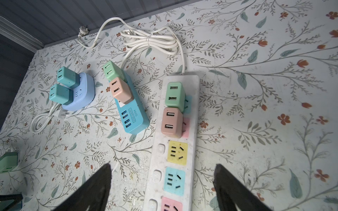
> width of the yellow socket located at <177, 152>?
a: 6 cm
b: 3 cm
b
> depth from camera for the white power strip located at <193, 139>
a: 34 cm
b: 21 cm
b
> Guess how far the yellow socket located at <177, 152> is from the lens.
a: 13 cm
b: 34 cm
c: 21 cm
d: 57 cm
c
